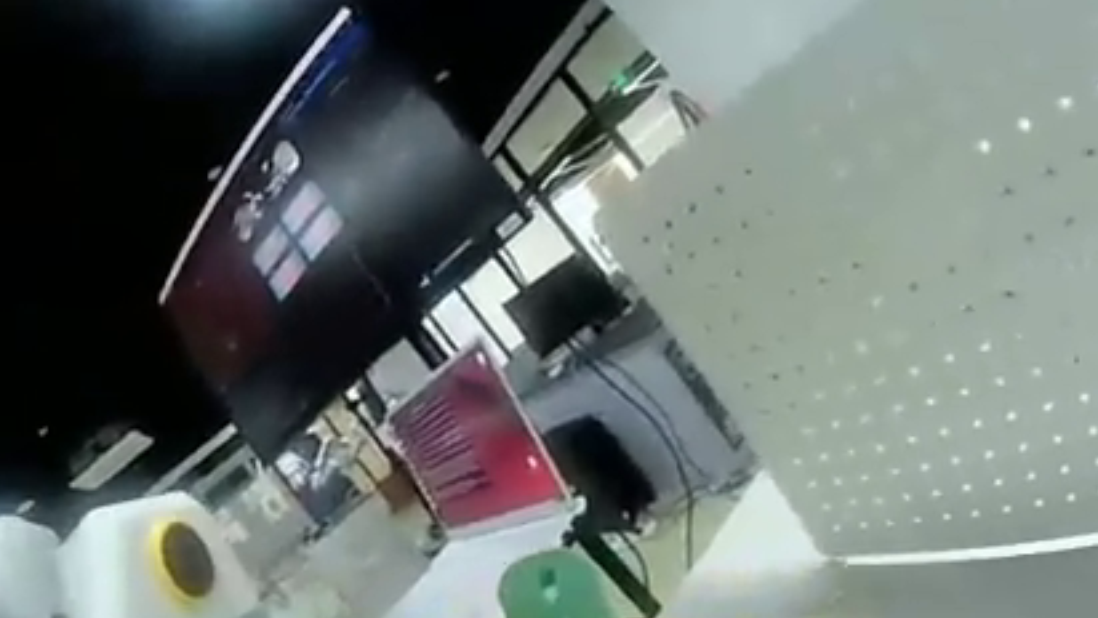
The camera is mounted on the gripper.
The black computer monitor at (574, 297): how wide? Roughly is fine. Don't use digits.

Thirty-five centimetres

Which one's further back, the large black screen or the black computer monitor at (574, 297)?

The black computer monitor

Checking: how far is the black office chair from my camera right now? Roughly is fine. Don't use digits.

Two hundred sixty-five centimetres

